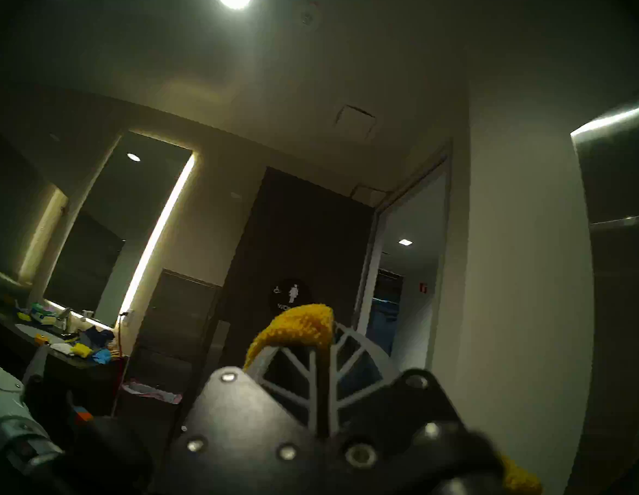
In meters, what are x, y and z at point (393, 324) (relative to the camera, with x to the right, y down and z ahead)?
(1.150, 1.200, 4.033)

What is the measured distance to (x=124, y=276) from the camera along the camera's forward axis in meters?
1.79

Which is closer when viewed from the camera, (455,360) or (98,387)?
(455,360)

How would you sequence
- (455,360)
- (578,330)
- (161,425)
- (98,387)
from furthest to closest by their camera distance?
(161,425), (98,387), (455,360), (578,330)

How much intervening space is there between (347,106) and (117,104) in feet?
6.47

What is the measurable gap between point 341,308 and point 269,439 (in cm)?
186.2

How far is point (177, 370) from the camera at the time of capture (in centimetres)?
162.7

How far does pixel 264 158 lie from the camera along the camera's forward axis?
7.038ft

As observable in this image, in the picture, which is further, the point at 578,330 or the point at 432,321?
the point at 432,321

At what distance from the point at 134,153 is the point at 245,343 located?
172.7cm

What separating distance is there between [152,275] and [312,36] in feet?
5.81

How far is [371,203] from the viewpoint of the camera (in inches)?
82.73

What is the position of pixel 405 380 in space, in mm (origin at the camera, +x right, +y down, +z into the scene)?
(25, 39, 74)

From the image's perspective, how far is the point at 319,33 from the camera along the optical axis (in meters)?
1.27

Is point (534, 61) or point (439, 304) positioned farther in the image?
point (439, 304)

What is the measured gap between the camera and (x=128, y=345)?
1.58 metres

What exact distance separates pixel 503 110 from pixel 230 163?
1914mm

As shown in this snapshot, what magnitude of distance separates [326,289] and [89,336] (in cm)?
149.0

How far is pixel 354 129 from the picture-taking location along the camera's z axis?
181.6 centimetres

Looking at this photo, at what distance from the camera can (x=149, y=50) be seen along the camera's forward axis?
1.54 m

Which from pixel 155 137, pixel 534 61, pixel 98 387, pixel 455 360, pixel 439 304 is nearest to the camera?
pixel 534 61

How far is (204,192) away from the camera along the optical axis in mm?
1962

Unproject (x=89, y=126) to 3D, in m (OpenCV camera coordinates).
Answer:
(-1.931, -1.022, 1.880)
